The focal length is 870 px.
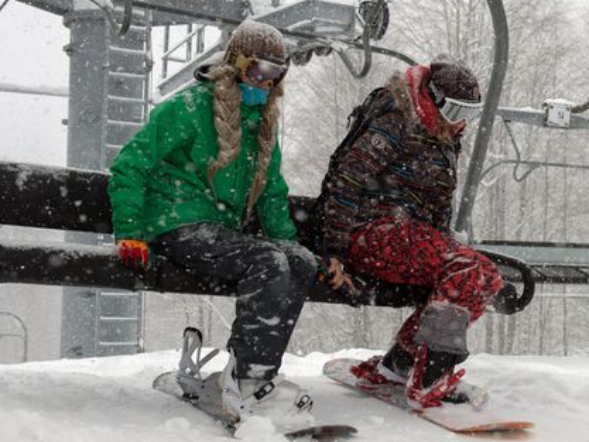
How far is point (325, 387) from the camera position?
419 centimetres

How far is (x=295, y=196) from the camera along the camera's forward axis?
4.48m

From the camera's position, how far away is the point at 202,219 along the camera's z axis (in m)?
3.37

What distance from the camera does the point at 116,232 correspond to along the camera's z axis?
10.6ft

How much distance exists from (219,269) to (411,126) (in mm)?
1098

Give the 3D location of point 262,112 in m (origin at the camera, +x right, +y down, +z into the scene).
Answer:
(-0.13, -0.44, 3.52)

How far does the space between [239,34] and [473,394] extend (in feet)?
5.90

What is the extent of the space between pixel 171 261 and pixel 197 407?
585 millimetres

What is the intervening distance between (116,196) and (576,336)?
103ft

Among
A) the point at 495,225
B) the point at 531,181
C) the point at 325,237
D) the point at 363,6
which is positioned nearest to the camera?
the point at 325,237

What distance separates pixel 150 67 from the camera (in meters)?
5.96

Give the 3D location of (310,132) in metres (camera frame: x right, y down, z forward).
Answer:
(0.40, -2.27, 22.22)

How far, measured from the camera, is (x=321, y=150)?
2171 cm

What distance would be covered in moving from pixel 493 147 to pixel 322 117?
4352 millimetres

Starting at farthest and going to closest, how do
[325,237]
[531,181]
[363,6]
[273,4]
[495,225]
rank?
1. [531,181]
2. [495,225]
3. [273,4]
4. [363,6]
5. [325,237]

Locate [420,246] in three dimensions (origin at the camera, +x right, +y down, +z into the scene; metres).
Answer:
(0.52, 0.11, 3.57)

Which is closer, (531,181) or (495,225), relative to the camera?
(495,225)

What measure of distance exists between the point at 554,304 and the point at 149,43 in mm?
25071

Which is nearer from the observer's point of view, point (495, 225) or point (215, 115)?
point (215, 115)

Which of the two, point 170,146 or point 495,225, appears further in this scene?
point 495,225

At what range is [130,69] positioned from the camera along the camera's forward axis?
37.7ft

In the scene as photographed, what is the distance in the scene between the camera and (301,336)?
27776 millimetres

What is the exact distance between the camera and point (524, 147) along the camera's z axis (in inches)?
876
